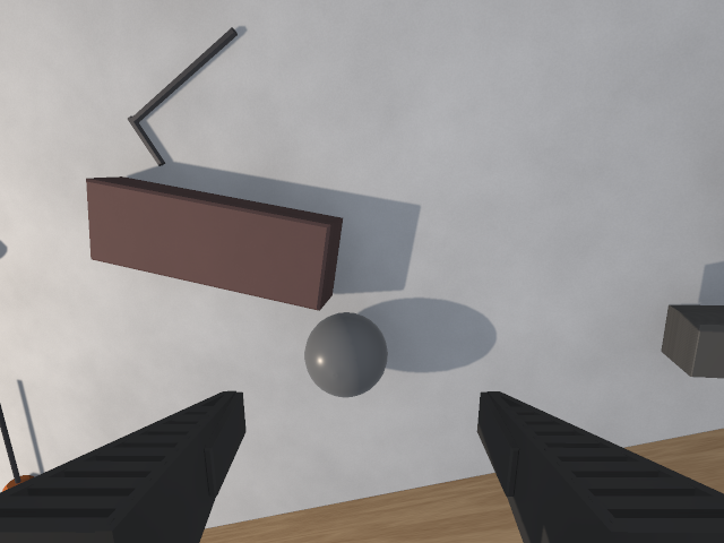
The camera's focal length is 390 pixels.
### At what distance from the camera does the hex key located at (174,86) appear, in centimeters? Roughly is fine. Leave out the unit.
20

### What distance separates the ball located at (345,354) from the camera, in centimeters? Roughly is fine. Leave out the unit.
18

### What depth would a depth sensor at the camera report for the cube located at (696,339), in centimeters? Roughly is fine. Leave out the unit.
16

